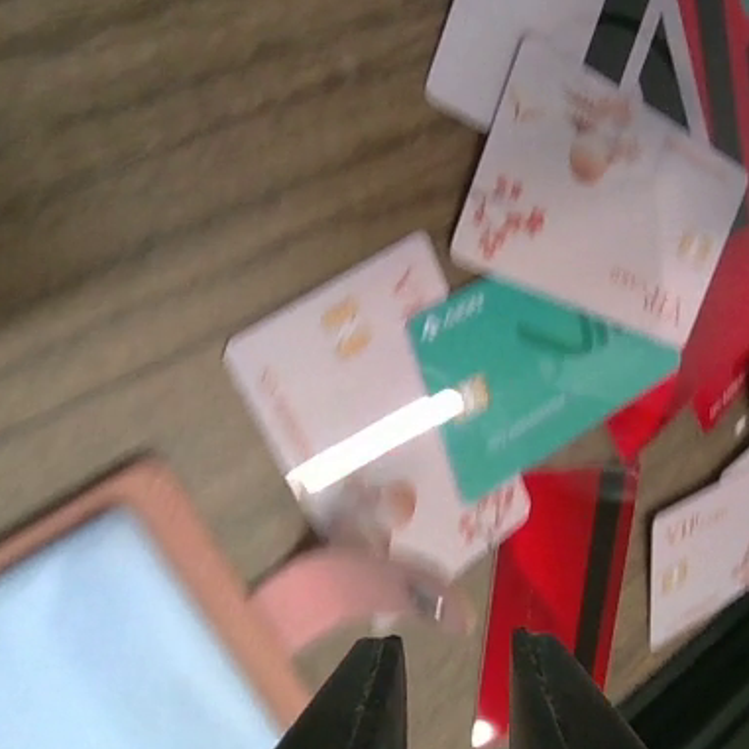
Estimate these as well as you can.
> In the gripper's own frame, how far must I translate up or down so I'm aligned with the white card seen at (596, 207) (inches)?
Go 1.3 inches up.
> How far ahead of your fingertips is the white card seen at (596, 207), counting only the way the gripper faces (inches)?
Approx. 5.1 inches.
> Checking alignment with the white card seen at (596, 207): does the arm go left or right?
Confirmed: right.
